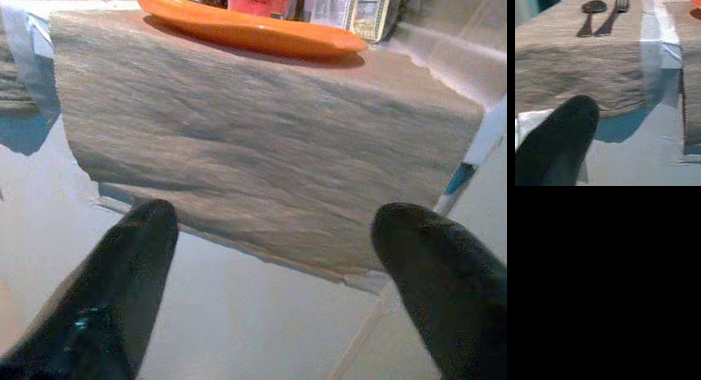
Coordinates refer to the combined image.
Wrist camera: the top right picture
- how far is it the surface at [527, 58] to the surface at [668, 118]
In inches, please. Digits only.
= 7.7
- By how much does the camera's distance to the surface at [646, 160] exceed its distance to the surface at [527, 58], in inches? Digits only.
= 2.9
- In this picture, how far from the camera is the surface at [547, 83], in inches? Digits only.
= 13.9
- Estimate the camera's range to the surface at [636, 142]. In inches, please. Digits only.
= 15.9
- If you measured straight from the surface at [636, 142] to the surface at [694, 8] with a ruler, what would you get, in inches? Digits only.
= 9.3
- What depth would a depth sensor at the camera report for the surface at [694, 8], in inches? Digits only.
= 17.2
